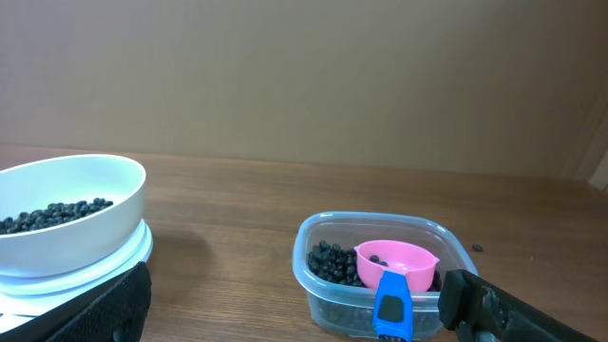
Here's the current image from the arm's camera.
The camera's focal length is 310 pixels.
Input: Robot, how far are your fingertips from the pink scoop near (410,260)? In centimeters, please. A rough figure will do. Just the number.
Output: 26
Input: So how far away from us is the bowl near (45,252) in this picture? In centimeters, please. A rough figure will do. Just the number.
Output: 25
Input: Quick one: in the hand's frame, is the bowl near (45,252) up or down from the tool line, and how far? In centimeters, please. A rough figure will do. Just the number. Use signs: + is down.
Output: 10
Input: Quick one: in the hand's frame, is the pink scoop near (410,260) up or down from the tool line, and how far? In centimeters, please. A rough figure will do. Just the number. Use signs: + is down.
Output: 15
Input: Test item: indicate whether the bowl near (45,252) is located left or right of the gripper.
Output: left
